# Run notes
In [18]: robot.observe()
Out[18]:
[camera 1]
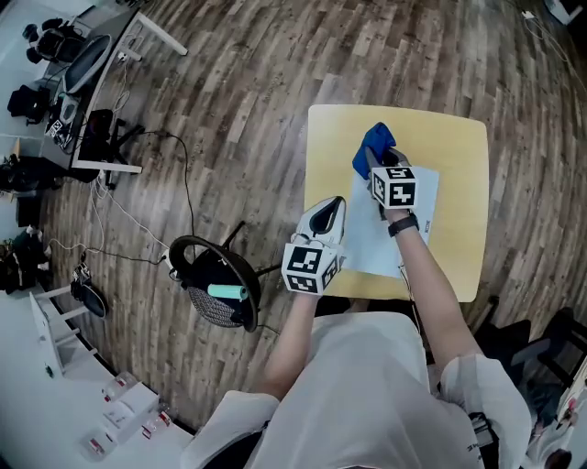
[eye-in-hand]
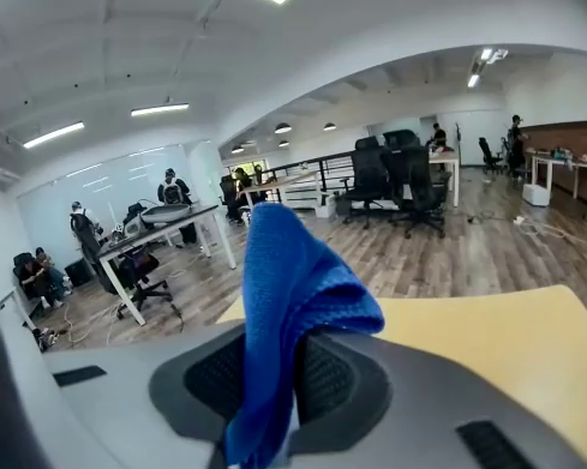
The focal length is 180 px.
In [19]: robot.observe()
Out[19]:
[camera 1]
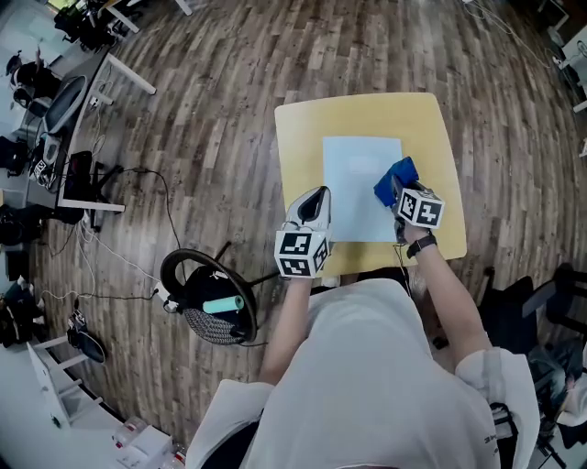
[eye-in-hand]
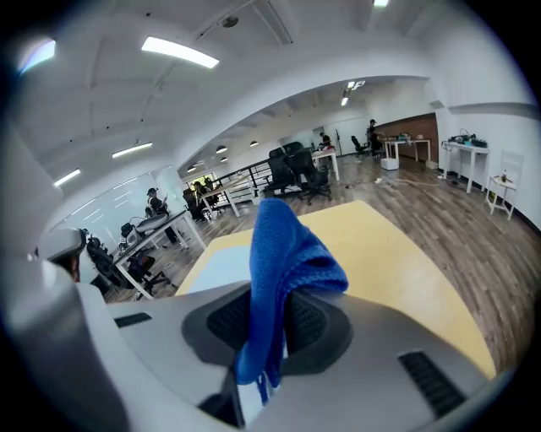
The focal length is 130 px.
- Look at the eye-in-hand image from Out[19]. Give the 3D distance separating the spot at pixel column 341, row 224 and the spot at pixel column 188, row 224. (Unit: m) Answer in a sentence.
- From the spot at pixel column 341, row 224 to the spot at pixel column 188, row 224 it is 2.07 m.
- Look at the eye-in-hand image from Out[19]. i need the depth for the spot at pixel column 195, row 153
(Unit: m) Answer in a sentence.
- The spot at pixel column 195, row 153 appears at a camera distance of 3.65 m.
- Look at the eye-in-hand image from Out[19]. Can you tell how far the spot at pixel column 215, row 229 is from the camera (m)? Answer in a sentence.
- From where the picture was taken, the spot at pixel column 215, row 229 is about 2.77 m away.
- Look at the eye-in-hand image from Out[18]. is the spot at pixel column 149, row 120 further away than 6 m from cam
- No.
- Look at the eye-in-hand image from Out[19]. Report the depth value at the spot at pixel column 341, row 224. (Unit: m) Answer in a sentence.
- From where the picture was taken, the spot at pixel column 341, row 224 is about 0.33 m away.
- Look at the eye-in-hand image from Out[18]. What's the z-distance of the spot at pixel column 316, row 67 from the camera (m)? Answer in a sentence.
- The spot at pixel column 316, row 67 sits 2.31 m from the camera.
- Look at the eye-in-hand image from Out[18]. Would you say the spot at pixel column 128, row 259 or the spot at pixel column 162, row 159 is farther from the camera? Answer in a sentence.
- Measured from the camera, the farther of the spot at pixel column 128, row 259 and the spot at pixel column 162, row 159 is the spot at pixel column 162, row 159.
